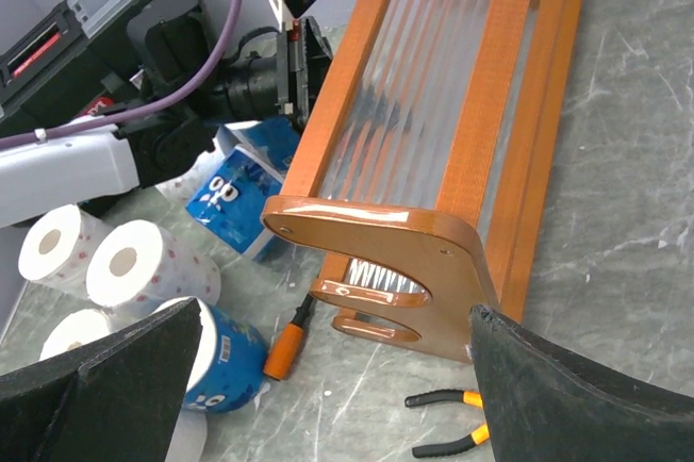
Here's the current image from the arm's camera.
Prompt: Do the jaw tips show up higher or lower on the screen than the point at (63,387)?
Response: higher

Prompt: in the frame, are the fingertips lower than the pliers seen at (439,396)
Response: no

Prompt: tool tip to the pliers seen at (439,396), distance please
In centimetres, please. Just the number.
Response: 33.7

